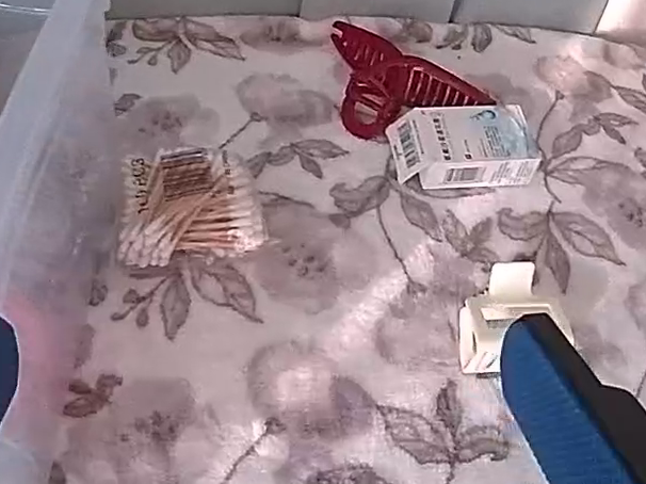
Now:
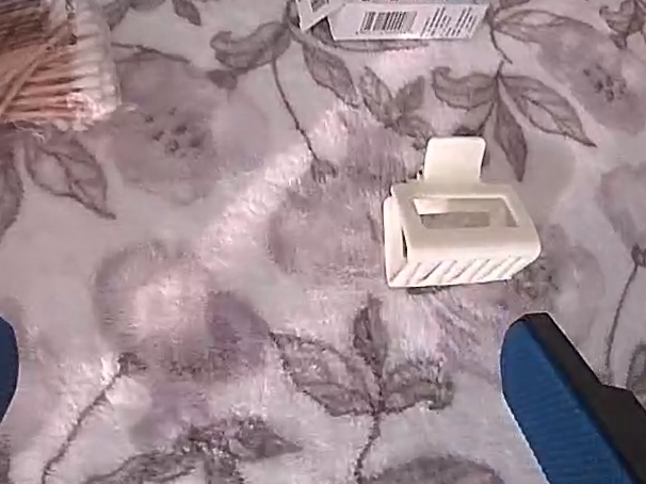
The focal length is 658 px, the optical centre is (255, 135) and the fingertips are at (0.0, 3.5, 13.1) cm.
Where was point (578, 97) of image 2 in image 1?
[612, 226]
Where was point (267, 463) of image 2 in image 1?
out of view
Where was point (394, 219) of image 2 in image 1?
[467, 323]
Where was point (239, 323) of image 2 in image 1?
[353, 398]
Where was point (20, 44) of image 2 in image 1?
[189, 191]
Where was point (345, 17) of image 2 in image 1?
[432, 173]
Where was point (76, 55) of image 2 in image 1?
[232, 202]
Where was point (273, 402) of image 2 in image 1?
[377, 454]
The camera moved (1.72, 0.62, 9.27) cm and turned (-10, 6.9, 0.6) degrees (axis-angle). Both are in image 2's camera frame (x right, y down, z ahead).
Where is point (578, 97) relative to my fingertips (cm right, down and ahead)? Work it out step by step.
Match in image 1: (612, 226)
Lens distortion: too large to triangulate
Depth by eye ≈ 29.7 cm
Right of the camera ≈ 16.0 cm
Down from the camera ≈ -1.9 cm
Offset = (right, down, depth) − fingertips = (16.0, -1.9, 29.7) − (0.0, 3.5, 13.1) = (16.0, -5.4, 16.6) cm
Between the fingers? no
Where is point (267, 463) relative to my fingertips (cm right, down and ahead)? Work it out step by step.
Match in image 1: out of view, so can't triangulate
Depth by eye ≈ 20.0 cm
Right of the camera ≈ 0.4 cm
Down from the camera ≈ 10.9 cm
Offset = (right, down, depth) − fingertips = (0.4, 10.9, 20.0) − (0.0, 3.5, 13.1) = (0.4, 7.4, 6.9) cm
Between the fingers? no
